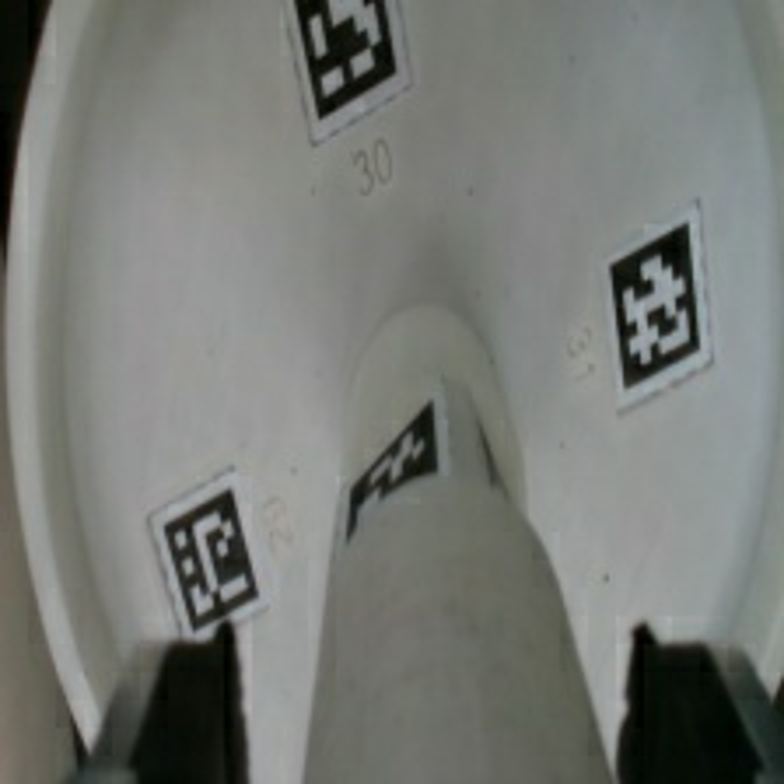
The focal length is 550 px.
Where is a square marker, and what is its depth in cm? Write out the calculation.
Pixel: (348, 50)
Endpoints: (298, 72), (404, 51)
Size in pixels = sqrt((404 - 298)^2 + (72 - 51)^2) = 108 px
Physical size ≈ 2.5 cm
Depth = focal length * physical size / size in pixels = 550 * 2.5 / 108 = 12.7 cm
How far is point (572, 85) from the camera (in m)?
0.129
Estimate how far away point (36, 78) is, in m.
0.119
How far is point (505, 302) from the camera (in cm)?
13.9
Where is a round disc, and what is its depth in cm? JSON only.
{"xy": [141, 334], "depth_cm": 14.0}
